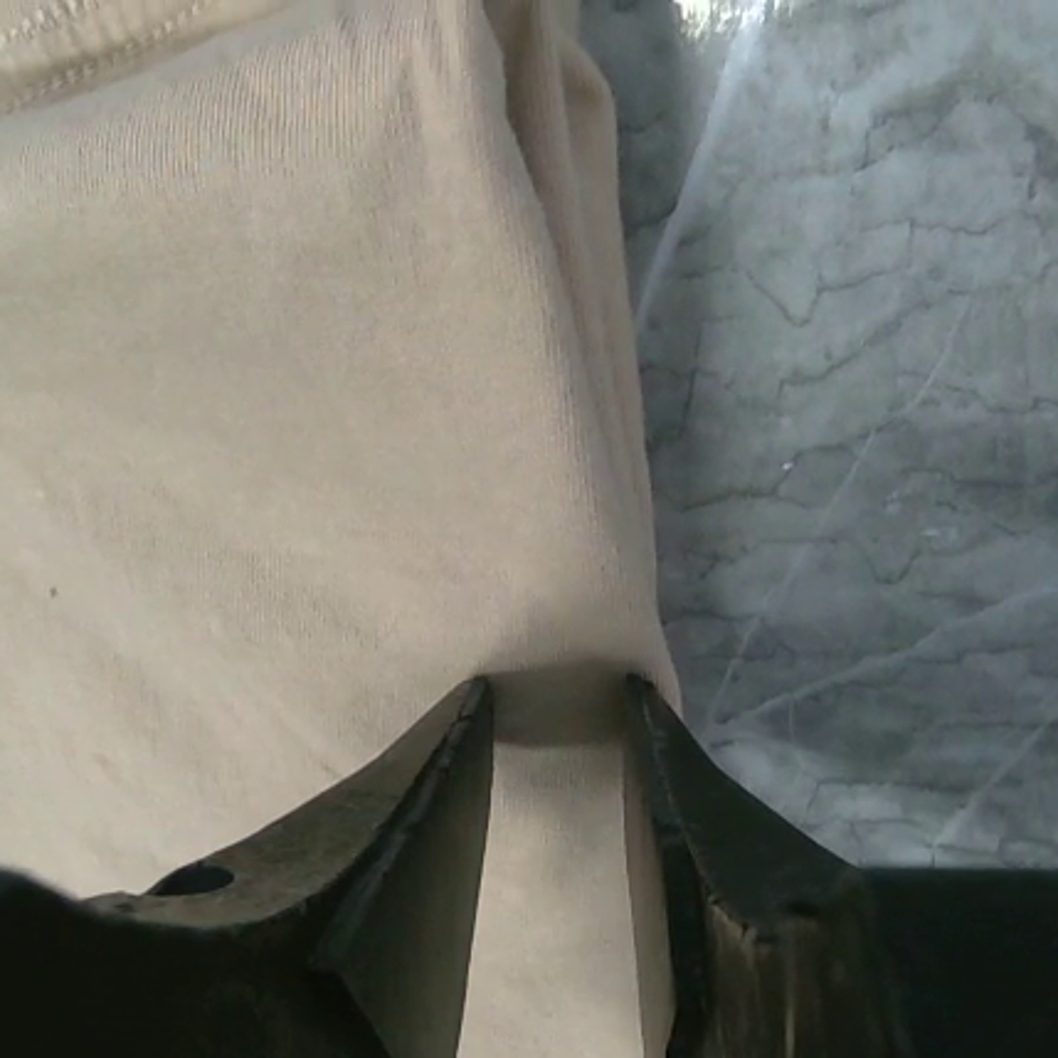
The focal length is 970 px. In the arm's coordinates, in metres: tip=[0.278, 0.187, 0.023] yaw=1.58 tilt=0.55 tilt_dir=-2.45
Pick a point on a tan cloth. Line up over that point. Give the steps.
Tan cloth: at (210, 408)
Spot straight below the gripper: (554, 707)
Gap right in the image: about -0.052 m
Gap up in the image: about 0.043 m
Image right, in the arm's axes = (cos(yaw), sin(yaw)) = (cos(1.58), sin(1.58)) = (-0.009, 1.000)
Image up, in the arm's axes = (-sin(yaw), cos(yaw)) = (-1.000, -0.009)
Move = gap right * image right + gap up * image up = -0.052 * (-0.009, 1.000) + 0.043 * (-1.000, -0.009) = (-0.043, -0.052) m
Target = tip + move = (0.278, 0.187) + (-0.043, -0.052) = (0.235, 0.135) m
Length of the move = sqrt((-0.043)^2 + (-0.052)^2) = 0.067 m
Lined up already (within 0.02 m)? 0.067 >= 0.02, so no
